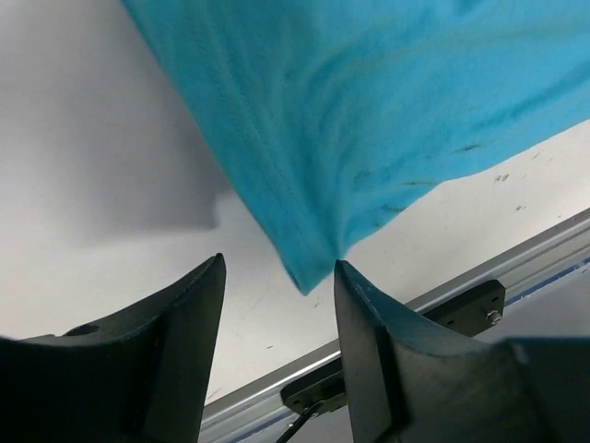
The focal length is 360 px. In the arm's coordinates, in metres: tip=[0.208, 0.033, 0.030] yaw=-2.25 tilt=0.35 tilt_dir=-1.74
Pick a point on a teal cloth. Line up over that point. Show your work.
Teal cloth: at (335, 108)
Going straight down, the gripper lands at: (267, 234)
Offset right in the image ≈ 0.031 m
Offset up in the image ≈ 0.054 m
Image right, in the arm's axes = (cos(yaw), sin(yaw)) = (cos(-2.25), sin(-2.25)) = (-0.628, -0.778)
Image up, in the arm's axes = (-sin(yaw), cos(yaw)) = (0.778, -0.628)
Move = offset right × image right + offset up × image up = 0.031 × (-0.628, -0.778) + 0.054 × (0.778, -0.628) = (0.023, -0.058) m
Goal = tip + move = (0.208, 0.033) + (0.023, -0.058) = (0.231, -0.025) m
Length of the move = √(0.023² + (-0.058)²) = 0.062 m
Already lined up (within 0.02 m)? 0.062 ≥ 0.02, so no
